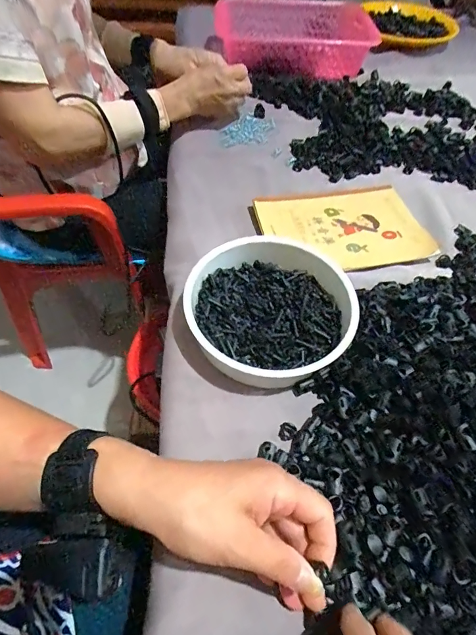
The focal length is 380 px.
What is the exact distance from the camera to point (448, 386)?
1.019 feet

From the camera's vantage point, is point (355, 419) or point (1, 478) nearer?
point (1, 478)

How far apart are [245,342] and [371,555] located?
19.3cm

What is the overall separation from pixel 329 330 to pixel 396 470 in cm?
13.6

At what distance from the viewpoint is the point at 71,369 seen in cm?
96.0

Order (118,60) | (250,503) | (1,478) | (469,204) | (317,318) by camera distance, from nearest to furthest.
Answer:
(250,503), (1,478), (317,318), (469,204), (118,60)

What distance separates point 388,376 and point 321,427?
73mm

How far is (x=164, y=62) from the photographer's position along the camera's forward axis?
689mm

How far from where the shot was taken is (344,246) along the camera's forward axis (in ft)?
1.599

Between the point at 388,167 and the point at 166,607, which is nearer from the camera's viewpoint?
the point at 166,607

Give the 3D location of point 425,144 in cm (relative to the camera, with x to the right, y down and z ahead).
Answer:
(29.6, -27.4, 60.8)

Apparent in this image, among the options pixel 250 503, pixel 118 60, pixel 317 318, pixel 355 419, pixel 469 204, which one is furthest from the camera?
pixel 118 60

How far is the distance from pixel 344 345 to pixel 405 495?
125mm

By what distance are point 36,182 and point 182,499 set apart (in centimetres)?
57.8

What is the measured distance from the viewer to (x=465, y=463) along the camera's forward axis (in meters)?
0.283

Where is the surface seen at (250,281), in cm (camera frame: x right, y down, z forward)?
(1.3, -3.8, 40.3)

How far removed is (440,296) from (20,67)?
0.514 m

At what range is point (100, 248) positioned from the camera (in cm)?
72.4

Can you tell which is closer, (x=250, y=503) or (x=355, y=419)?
(x=250, y=503)

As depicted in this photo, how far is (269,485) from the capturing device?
0.235 m

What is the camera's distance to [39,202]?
517 mm

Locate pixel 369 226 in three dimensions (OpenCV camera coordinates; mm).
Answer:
(174, -120, 508)

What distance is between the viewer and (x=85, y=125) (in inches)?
19.28
